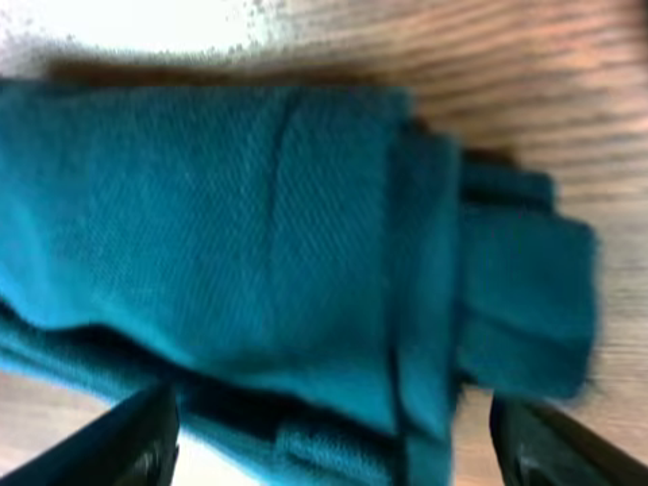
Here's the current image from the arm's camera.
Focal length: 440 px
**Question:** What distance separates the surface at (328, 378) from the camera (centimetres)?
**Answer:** 7.9cm

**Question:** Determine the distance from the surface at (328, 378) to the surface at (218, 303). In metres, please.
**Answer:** 0.024m

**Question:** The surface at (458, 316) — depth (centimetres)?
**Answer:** 7.0cm

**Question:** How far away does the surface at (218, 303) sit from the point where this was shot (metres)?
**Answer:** 0.078m

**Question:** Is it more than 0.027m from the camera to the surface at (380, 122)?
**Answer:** yes

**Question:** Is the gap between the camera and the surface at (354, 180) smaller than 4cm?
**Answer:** no

